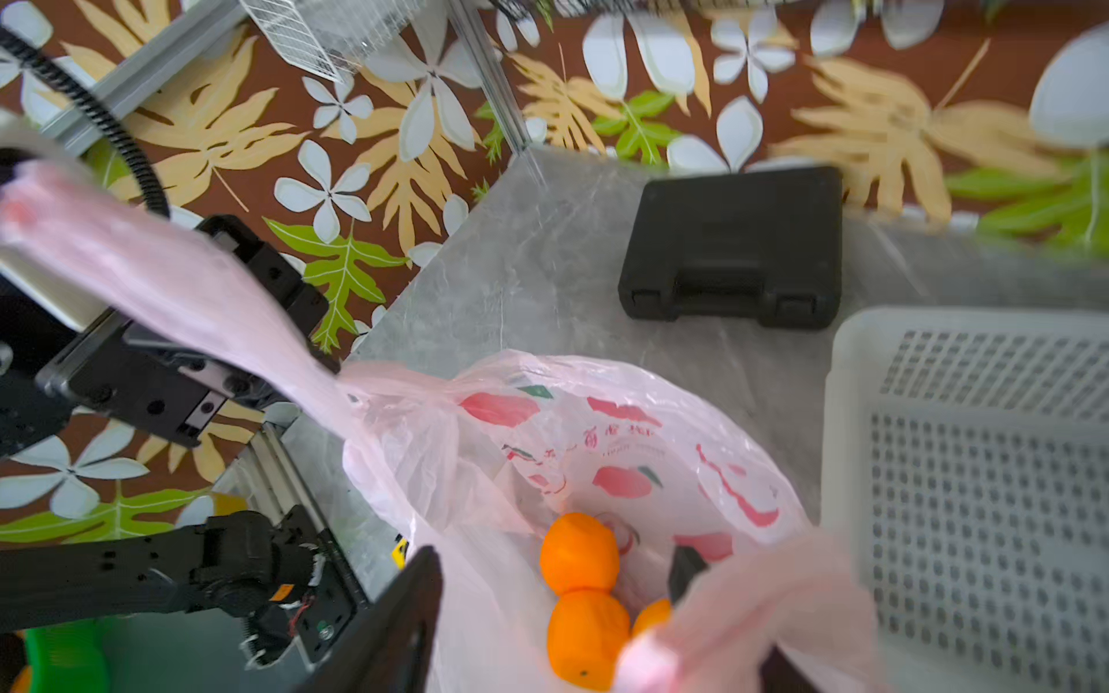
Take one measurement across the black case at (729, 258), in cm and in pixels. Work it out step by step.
Real span ≈ 17.6 cm
Edges: (729, 316), (730, 174)
Span in the image = sqrt((730 - 729)^2 + (316 - 174)^2) = 142 px
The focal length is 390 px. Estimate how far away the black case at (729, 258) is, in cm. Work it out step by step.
Depth = focal length * real span / span in the image = 390 * 17.6 / 142 = 48.3 cm
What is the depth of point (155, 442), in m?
0.60
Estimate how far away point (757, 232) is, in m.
0.44
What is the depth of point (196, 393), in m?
0.19
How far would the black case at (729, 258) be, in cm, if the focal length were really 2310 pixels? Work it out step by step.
Depth = focal length * real span / span in the image = 2310 * 17.6 / 142 = 286.3 cm
